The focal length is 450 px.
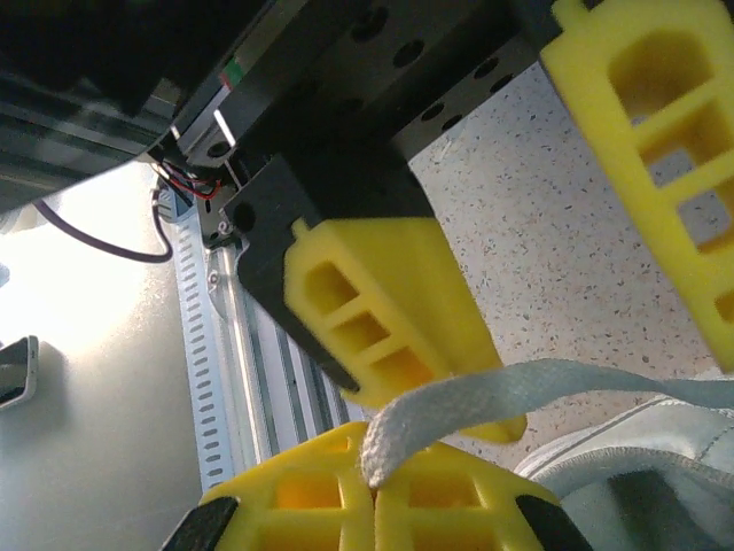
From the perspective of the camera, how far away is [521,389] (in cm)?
7.8

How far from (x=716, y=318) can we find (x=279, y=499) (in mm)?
73

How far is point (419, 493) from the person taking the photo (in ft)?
0.232

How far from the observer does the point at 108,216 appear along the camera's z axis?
21.47 inches

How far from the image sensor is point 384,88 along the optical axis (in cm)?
9.2

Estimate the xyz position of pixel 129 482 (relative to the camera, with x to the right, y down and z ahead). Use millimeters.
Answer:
(-237, 200, 440)

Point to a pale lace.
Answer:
(528,396)

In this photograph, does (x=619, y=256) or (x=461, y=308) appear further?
(x=619, y=256)

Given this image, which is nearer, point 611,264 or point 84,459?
point 611,264

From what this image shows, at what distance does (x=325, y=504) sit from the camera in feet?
0.234

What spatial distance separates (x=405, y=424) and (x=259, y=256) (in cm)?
4.5

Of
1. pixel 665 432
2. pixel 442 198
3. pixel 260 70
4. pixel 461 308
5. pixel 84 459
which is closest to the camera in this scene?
pixel 260 70

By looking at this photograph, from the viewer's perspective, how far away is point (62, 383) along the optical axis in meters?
0.521

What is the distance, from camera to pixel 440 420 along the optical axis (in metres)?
0.074

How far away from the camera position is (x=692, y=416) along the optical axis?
16.8cm

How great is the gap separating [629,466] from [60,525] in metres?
0.555

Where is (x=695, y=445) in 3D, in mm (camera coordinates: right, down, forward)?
(115, 58, 157)

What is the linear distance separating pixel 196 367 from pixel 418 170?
272 millimetres
